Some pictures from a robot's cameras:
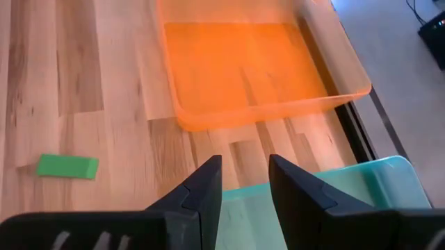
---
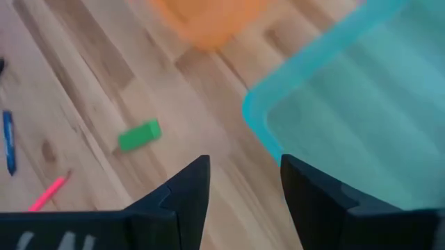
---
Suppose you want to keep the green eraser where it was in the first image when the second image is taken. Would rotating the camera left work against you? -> yes
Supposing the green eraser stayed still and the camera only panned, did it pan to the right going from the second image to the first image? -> yes
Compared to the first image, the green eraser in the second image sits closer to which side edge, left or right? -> right
